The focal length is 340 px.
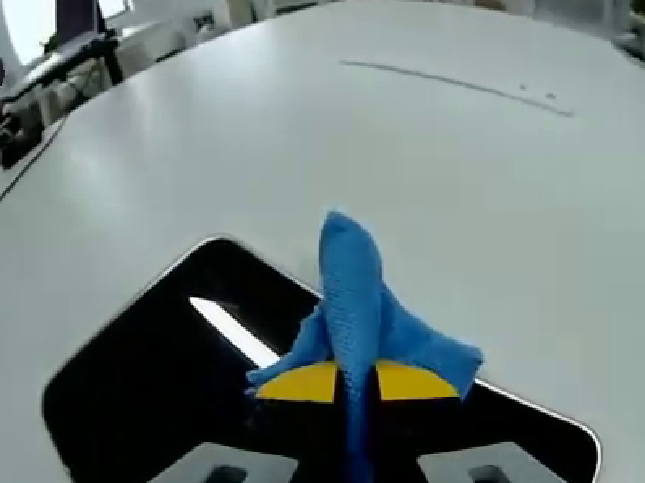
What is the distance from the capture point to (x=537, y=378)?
0.12 metres

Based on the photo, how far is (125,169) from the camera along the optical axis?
0.957ft

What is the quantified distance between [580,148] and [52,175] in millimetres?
566

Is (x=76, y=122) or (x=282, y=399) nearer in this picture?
(x=282, y=399)

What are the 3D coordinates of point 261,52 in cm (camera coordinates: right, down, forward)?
(-10.6, -31.4, 50.6)

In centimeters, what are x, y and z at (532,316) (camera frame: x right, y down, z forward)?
(9.9, 3.8, 13.9)

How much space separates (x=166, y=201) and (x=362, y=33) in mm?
478

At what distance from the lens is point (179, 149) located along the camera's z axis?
0.30m

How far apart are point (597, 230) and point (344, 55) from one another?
39.7cm

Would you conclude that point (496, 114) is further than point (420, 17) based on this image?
No

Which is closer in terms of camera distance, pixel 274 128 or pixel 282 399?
pixel 282 399

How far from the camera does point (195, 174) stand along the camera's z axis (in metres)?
0.26

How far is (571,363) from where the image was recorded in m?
0.12

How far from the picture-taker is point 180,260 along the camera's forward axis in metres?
0.19

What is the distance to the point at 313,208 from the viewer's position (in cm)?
21.3

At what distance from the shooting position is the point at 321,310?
13.1 centimetres

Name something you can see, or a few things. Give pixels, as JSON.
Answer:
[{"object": "dark mirror", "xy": [149, 381]}]

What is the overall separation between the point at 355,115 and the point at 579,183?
0.20 meters
